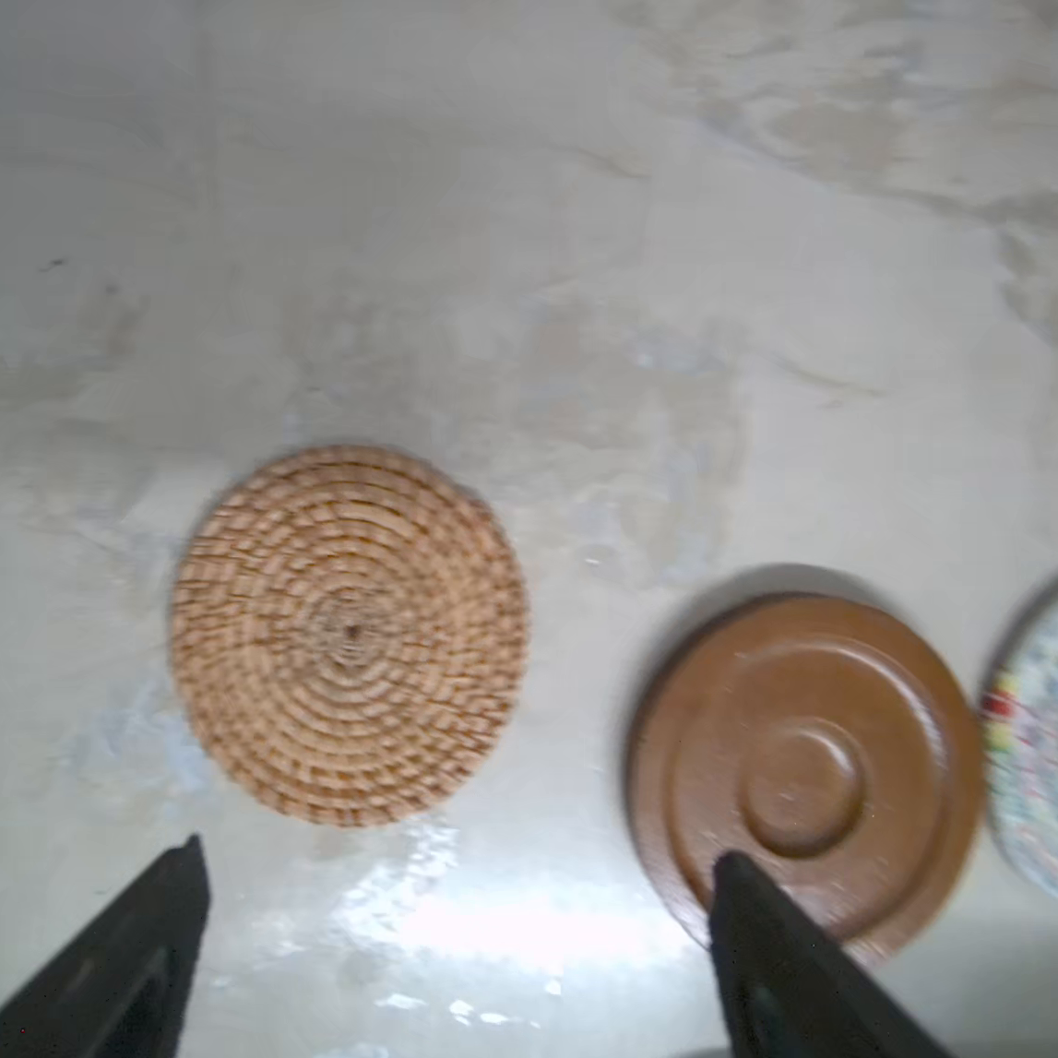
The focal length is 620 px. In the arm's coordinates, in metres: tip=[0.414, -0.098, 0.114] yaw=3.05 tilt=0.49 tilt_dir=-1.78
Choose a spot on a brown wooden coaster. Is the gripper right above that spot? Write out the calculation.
Brown wooden coaster: at (806, 754)
Spot straight below the gripper: (444, 724)
Error right in the image: about 0.109 m
Error up in the image: about -0.010 m
Image right, in the arm's axes = (cos(yaw), sin(yaw)) = (cos(3.05), sin(3.05)) = (-0.996, 0.091)
Image up, in the arm's axes = (-sin(yaw), cos(yaw)) = (-0.091, -0.996)
Move = error right * image right + error up * image up = 0.109 * (-0.996, 0.091) + (-0.010) * (-0.091, -0.996) = (-0.108, 0.020) m
Target = tip + move = (0.414, -0.098) + (-0.108, 0.020) = (0.306, -0.078) m
Length of the move = sqrt((-0.108)^2 + 0.020^2) = 0.110 m
Lined up (within 0.02 m)? 0.110 >= 0.02, so no
